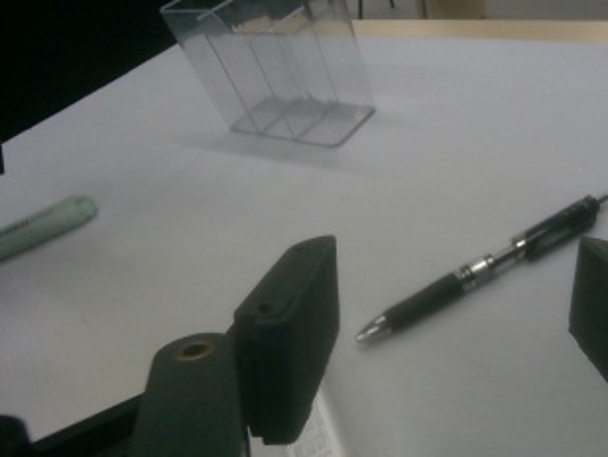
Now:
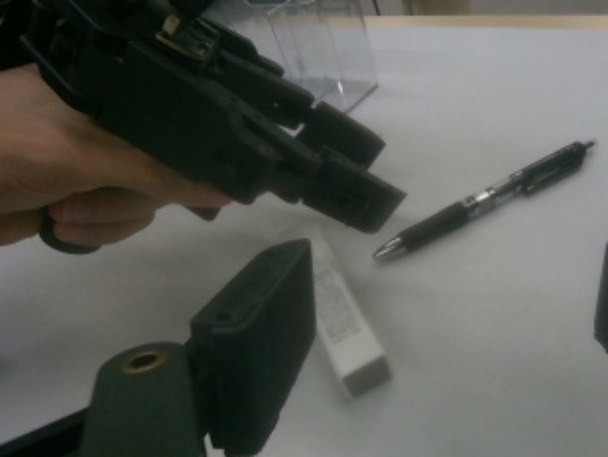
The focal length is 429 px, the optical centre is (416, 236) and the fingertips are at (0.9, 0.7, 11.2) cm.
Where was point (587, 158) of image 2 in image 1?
[600, 214]
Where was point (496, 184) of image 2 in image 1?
[496, 249]
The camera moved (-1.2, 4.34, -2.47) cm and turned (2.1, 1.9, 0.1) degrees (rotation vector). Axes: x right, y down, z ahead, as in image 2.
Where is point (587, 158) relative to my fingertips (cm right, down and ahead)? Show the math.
Match in image 1: (600, 214)
Lens distortion: small
Without the rotation = (600, 214) rotated by (-2.1, -1.9, -0.1) degrees = (583, 230)
Shift in y = 230 - 158 = 72 px
Pixels from centre = 230 - 236 = -6 px
Depth = (focal length * move down - pixels from centre * move ahead) / shift = (429 * 4.34 - (-6) * (-2.47)) / 72 = (1861.86 - 14.82) / 72 = 1847.04 / 72 = 25.7 cm
Right of the camera = (x - centre x) * depth / focal length = (587 - 416) * 25.7 / 429 = 10.2 cm
Down from the camera = (y - centre y) * depth / focal length = (158 - 236) * 25.7 / 429 = -4.7 cm
Offset = (right, down, depth) - fingertips = (10.2, -4.7, 25.7) - (0.9, 0.7, 11.2) = (9.3, -5.4, 14.5) cm
Would the fingertips close on that exact spot? no
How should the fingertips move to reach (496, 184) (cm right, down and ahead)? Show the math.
Match in image 1: (496, 249)
Lens distortion: small
Without the rotation = (496, 249) rotated by (-2.1, -1.9, -0.1) degrees = (482, 265)
Shift in y = 265 - 184 = 81 px
Pixels from centre = 265 - 236 = 29 px
Depth = (focal length * move down - pixels from centre * move ahead) / shift = (429 * 4.34 - 29 * (-2.47)) / 81 = (1861.86 - (-71.63)) / 81 = 1933.49 / 81 = 23.9 cm
Right of the camera = (x - centre x) * depth / focal length = (496 - 416) * 23.9 / 429 = 4.5 cm
Down from the camera = (y - centre y) * depth / focal length = (184 - 236) * 23.9 / 429 = -2.9 cm
Offset = (right, down, depth) - fingertips = (4.5, -2.9, 23.9) - (0.9, 0.7, 11.2) = (3.6, -3.6, 12.7) cm
Would the fingertips close on that exact spot? no
